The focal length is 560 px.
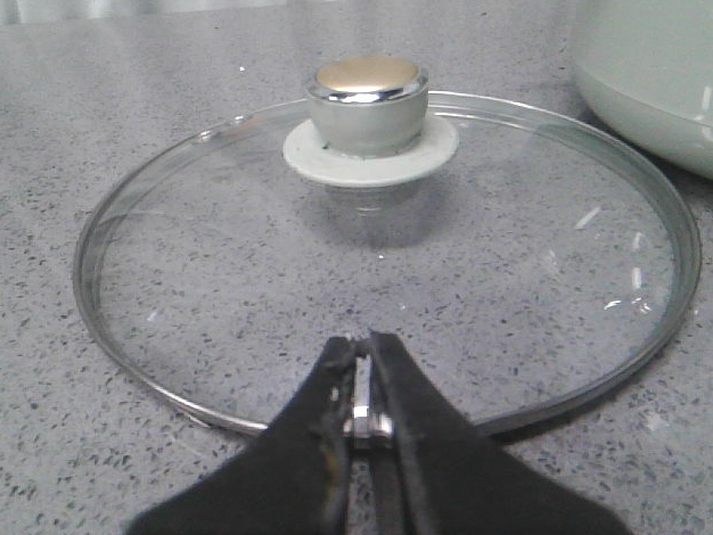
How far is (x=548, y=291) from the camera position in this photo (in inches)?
7.83

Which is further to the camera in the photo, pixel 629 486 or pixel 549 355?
pixel 549 355

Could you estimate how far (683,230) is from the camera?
217mm

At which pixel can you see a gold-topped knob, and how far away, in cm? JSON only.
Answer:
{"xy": [369, 99], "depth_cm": 19.9}

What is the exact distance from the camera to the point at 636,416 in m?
0.158

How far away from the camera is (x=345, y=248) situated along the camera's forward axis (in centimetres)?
22.8

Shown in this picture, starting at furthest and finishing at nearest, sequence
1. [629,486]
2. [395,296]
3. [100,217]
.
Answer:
[100,217]
[395,296]
[629,486]

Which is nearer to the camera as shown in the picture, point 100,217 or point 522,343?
point 522,343

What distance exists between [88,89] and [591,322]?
380 millimetres

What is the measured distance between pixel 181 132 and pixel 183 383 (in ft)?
0.661

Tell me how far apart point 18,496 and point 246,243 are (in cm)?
11.8

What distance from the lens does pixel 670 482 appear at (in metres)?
0.142

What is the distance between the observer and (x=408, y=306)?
19.8cm

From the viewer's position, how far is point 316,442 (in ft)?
0.244

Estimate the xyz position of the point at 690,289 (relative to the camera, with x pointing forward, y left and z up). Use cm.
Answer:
(19.1, -11.2, -0.7)

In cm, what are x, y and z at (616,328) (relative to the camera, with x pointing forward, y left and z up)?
(18.3, -8.4, -2.0)

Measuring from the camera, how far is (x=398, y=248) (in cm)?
22.6

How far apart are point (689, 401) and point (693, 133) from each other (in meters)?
0.112
